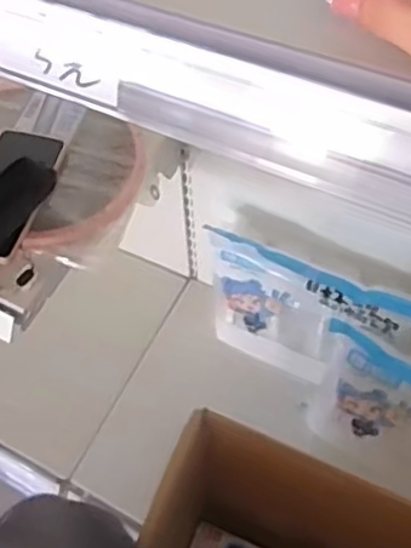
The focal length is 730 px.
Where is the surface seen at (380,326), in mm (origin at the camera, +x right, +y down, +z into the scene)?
(204, 57, 895)

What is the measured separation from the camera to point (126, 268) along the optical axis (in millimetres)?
1189

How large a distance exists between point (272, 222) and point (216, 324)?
0.711 ft

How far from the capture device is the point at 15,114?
827 millimetres

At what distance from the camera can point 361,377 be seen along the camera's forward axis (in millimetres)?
860

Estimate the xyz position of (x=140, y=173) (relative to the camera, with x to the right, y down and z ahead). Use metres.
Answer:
(-0.071, -0.109, 0.775)

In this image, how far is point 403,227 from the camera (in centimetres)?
86.7

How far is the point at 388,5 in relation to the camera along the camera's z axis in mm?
258

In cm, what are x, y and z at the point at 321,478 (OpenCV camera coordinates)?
(10.4, 18.1, 71.2)

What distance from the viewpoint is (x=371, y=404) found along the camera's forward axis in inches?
35.25

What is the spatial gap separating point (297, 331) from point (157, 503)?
0.46 metres

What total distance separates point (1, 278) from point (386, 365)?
0.42 metres

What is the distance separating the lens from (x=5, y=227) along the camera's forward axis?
0.69m

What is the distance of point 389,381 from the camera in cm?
84.1

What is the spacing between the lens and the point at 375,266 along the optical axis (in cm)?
90.6
